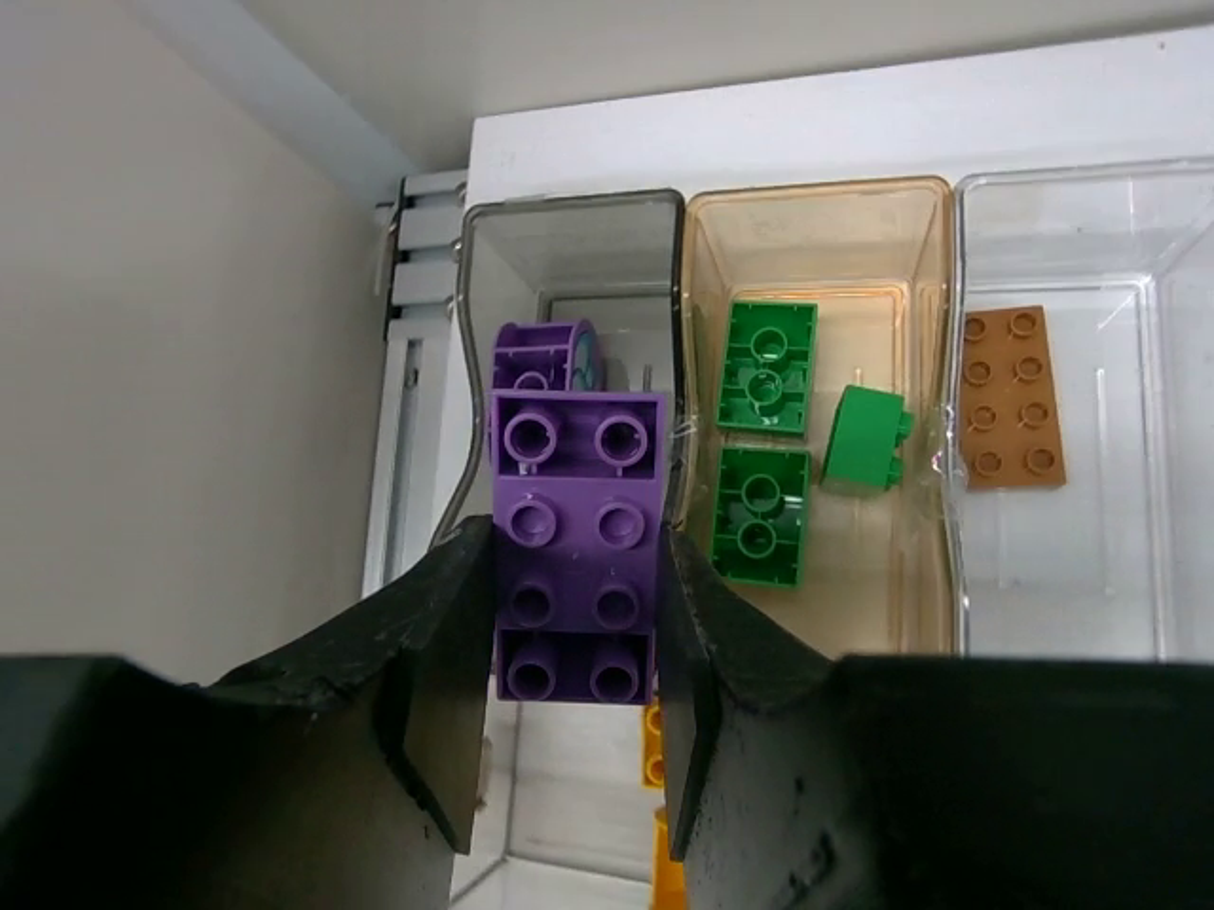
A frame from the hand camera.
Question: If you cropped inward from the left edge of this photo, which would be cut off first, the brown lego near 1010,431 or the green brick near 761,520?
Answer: The green brick.

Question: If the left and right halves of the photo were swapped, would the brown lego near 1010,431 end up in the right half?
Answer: No.

